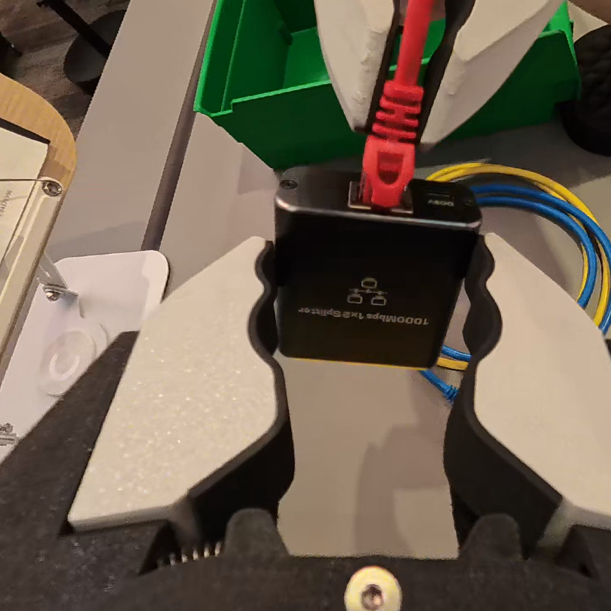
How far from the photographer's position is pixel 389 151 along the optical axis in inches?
4.12

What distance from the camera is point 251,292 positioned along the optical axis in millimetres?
104

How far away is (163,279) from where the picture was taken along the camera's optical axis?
0.48 metres

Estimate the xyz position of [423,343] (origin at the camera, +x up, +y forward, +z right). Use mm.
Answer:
(-11, 141, 37)

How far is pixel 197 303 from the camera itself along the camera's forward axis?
10.2cm

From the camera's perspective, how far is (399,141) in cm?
10.5

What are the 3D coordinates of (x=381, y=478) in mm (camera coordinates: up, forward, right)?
(-118, 330, 56)

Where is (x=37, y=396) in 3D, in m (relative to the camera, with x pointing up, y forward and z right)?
(-0.081, 0.494, -0.241)

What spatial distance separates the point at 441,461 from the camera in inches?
12.41

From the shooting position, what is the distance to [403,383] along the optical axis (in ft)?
1.12

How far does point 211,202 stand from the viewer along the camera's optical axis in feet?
1.61

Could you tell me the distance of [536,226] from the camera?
333 mm
